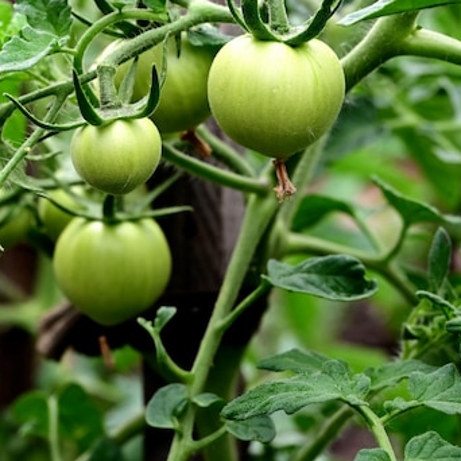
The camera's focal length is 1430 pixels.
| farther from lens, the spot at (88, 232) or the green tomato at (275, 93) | The spot at (88, 232). |
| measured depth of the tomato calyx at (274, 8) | 21.7 in. |
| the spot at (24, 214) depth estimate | 29.4 in. |
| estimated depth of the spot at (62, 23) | 23.2 in. |
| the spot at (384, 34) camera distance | 23.4 in. |
